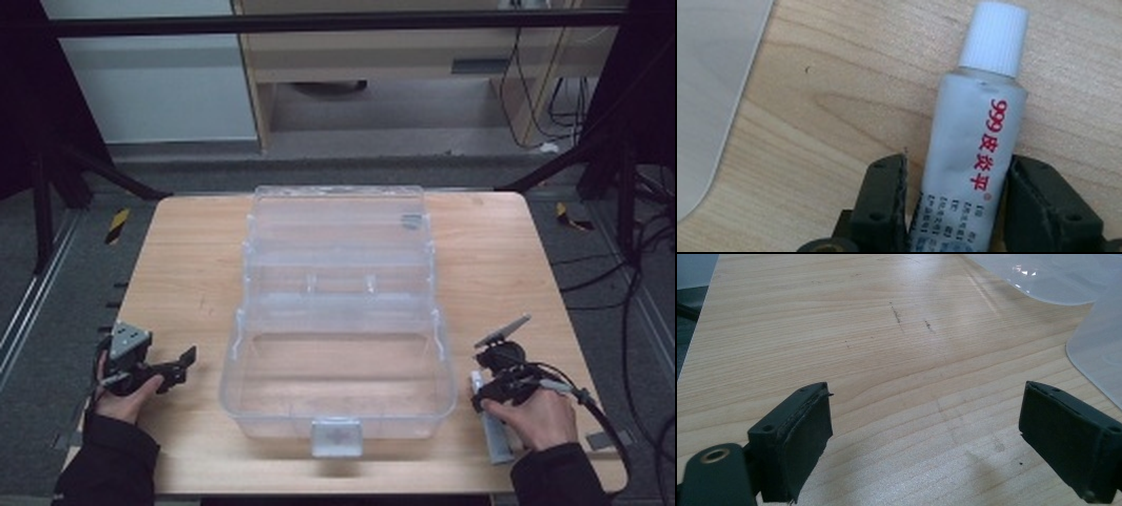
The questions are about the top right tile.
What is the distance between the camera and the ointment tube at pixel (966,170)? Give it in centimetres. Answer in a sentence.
The estimated depth of the ointment tube at pixel (966,170) from the camera is 8.0 cm.
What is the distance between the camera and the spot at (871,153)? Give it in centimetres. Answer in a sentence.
The estimated depth of the spot at (871,153) from the camera is 11.6 cm.
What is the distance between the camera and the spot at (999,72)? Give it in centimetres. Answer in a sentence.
The estimated depth of the spot at (999,72) from the camera is 9.3 cm.
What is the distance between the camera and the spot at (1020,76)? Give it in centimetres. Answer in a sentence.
The estimated depth of the spot at (1020,76) from the camera is 11.0 cm.
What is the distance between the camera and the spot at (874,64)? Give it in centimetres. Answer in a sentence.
The estimated depth of the spot at (874,64) from the camera is 11.6 cm.
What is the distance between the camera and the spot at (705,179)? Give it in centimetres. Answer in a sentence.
The estimated depth of the spot at (705,179) from the camera is 12.3 cm.
